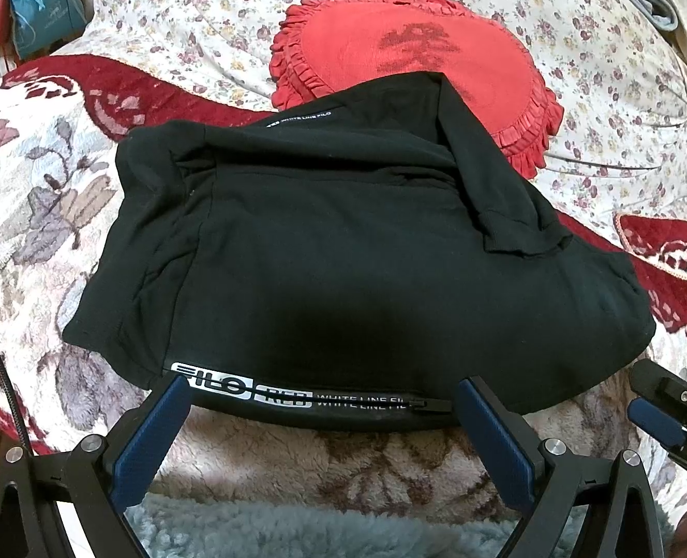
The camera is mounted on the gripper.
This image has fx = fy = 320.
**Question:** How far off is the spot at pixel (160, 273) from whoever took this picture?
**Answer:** I'd estimate 0.180 metres.

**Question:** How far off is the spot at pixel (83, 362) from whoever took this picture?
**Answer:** I'd estimate 0.160 metres.

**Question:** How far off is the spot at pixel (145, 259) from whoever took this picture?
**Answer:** I'd estimate 0.183 metres.

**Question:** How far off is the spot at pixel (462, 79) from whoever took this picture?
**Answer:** I'd estimate 0.328 metres.

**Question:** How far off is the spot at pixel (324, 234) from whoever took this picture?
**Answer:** I'd estimate 0.223 metres.

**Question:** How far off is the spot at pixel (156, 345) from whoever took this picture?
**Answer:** I'd estimate 0.160 metres.

